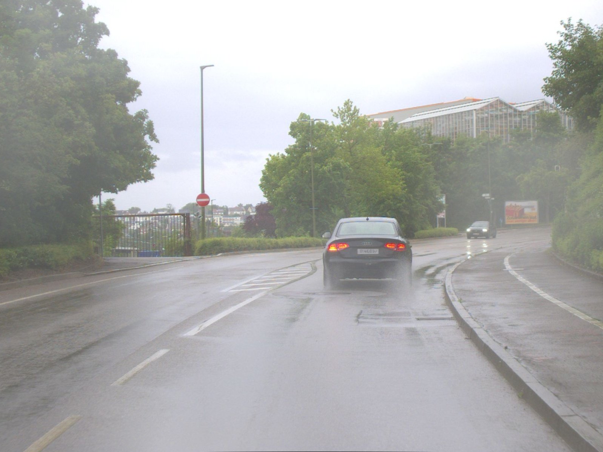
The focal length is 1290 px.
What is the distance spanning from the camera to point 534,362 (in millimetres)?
11635

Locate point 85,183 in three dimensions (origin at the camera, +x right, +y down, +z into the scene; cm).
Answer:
(-619, -122, 3703)

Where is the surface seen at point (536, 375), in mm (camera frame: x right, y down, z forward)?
(1917, 1212, 10524)

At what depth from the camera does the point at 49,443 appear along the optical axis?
8248 mm

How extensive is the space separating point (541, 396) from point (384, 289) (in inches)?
579

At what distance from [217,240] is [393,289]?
31.7 metres

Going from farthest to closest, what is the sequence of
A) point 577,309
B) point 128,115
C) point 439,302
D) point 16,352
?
point 128,115 → point 439,302 → point 577,309 → point 16,352

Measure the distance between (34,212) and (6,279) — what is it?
7.98 metres

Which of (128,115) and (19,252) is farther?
(128,115)

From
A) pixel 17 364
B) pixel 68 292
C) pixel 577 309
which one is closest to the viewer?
pixel 17 364

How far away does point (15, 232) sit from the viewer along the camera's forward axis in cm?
3066

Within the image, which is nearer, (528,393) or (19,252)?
(528,393)

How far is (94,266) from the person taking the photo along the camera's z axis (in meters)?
32.7

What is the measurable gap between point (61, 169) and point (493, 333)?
60.9 feet

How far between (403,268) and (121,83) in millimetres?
15899

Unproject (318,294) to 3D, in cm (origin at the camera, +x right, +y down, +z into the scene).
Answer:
(30, 119, 2263)

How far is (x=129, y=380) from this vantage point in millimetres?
11111

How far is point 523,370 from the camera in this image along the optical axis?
1118cm

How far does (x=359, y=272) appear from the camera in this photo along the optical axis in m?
24.5

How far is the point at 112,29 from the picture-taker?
37848mm

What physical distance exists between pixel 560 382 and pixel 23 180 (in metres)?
19.1

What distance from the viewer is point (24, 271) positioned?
87.7 ft

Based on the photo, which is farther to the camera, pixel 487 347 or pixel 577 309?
pixel 577 309
